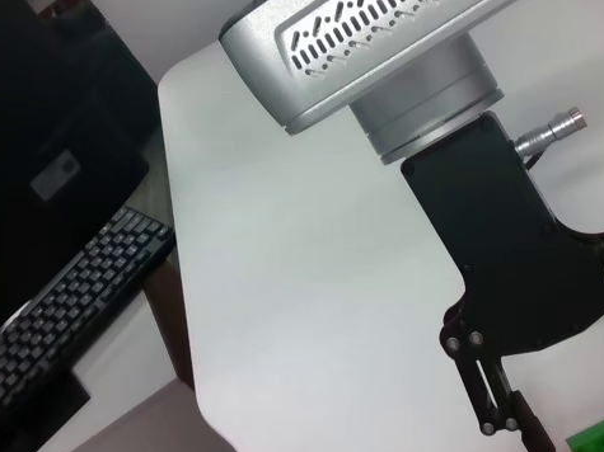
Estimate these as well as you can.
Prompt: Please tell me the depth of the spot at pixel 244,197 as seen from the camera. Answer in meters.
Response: 0.57

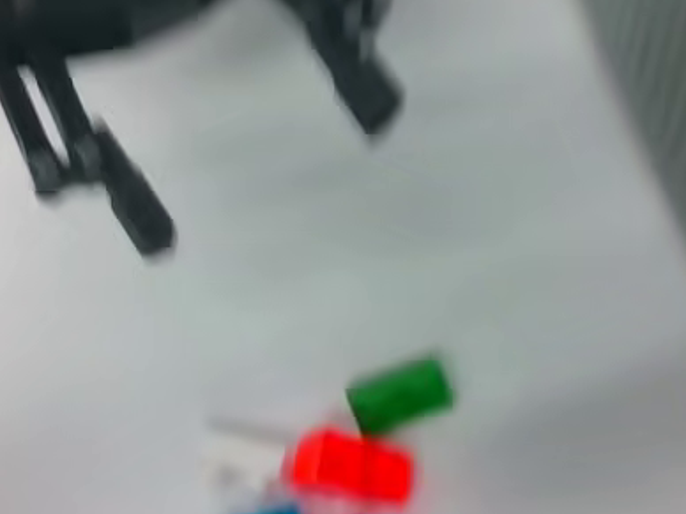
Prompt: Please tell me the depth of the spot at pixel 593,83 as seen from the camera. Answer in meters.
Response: 0.40

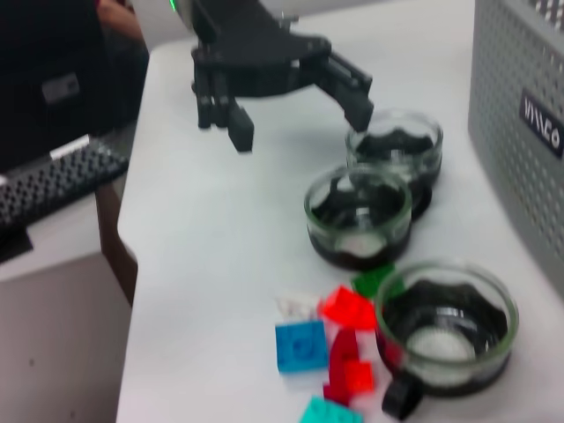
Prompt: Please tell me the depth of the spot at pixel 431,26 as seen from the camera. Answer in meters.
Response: 0.66

